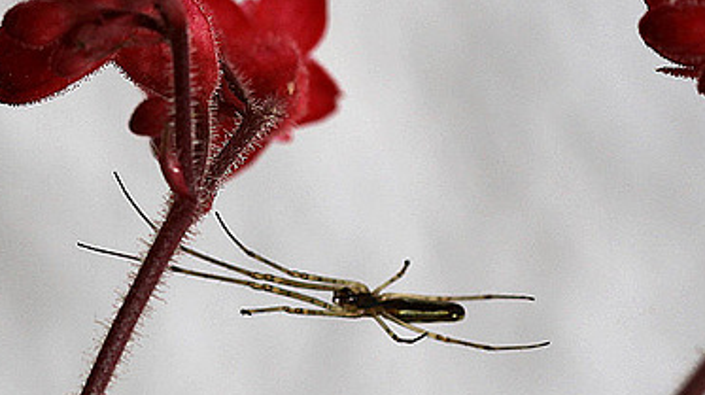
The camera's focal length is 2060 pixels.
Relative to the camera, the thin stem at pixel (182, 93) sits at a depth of 109 mm.
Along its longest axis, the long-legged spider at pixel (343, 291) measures 30 mm.
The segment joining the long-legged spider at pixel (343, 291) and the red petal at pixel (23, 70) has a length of 26 mm.
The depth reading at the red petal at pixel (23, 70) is 118 mm.
